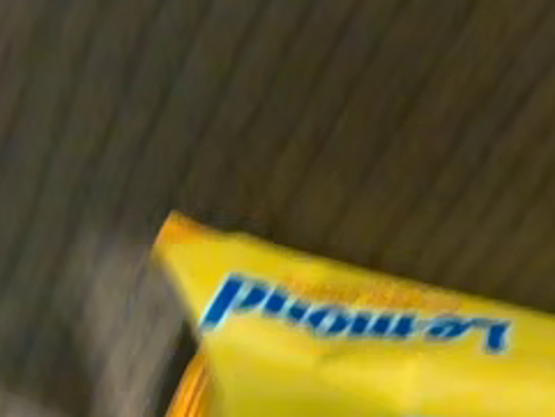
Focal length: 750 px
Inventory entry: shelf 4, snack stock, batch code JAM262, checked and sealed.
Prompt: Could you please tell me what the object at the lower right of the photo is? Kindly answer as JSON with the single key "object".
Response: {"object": "yellow packet with blue lettering"}

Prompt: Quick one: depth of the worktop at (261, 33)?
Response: around 8.3 cm

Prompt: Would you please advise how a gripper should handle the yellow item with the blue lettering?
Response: Grip it gently so that the wrapper and its contents aren't crushed.

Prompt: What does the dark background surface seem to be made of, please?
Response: Wood, or a wood-effect material

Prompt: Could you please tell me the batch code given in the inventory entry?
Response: The batch code is JAM262.

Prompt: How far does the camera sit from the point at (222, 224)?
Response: around 9.3 cm

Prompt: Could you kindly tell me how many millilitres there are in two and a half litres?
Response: 2,500 millilitres

